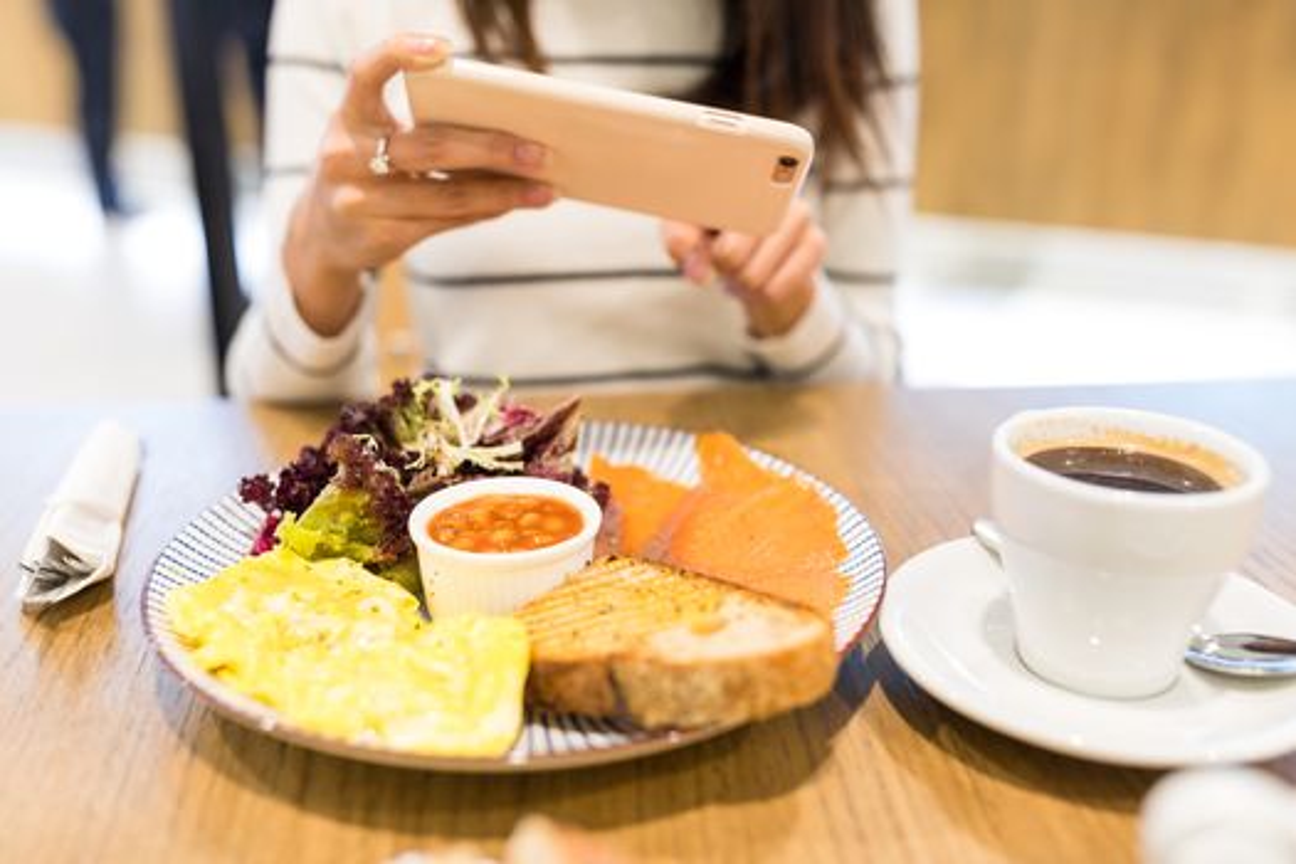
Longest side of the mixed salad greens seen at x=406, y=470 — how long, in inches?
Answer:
5.4 inches, roughly.
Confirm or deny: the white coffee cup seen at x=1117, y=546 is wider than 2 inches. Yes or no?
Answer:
Yes
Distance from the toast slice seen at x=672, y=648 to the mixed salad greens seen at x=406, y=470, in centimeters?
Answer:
Close to 18.0 centimeters.
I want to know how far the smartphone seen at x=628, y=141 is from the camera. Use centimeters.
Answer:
Roughly 72.1 centimeters from the viewpoint.
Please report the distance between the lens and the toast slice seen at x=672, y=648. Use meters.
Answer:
Roughly 0.583 meters from the viewpoint.
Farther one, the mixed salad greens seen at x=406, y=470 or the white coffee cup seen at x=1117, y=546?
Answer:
That's the mixed salad greens.
